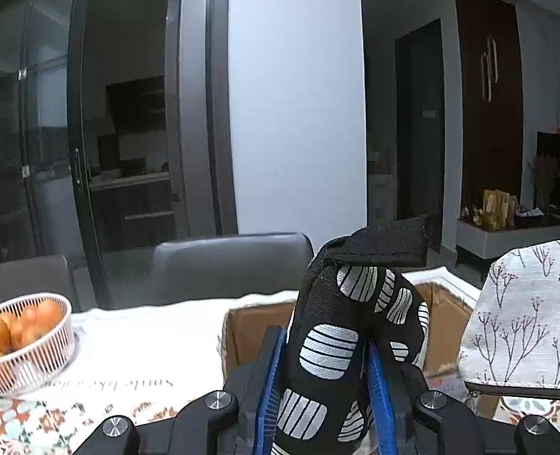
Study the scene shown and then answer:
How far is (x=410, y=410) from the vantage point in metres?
0.070

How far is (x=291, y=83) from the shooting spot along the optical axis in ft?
4.489

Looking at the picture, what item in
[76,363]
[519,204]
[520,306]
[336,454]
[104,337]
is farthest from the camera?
[519,204]

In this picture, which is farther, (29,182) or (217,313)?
(29,182)

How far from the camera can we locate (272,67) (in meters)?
1.342

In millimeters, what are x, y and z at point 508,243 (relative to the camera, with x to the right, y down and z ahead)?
(1620, 95, 2088)

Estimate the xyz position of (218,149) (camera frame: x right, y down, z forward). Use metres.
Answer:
(-0.260, -0.323, 1.410)

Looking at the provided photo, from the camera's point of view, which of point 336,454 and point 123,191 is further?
point 123,191

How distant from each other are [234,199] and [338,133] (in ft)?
1.733

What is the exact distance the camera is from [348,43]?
134.7 cm

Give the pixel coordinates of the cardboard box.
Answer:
(435, 316)

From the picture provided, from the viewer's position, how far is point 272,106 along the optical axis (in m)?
1.385

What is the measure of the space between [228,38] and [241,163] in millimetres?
548

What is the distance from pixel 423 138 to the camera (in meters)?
2.965

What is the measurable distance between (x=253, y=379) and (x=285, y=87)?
1.428 meters

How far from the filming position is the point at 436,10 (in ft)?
7.554

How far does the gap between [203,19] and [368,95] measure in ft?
8.227

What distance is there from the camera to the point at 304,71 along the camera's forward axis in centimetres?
136.1
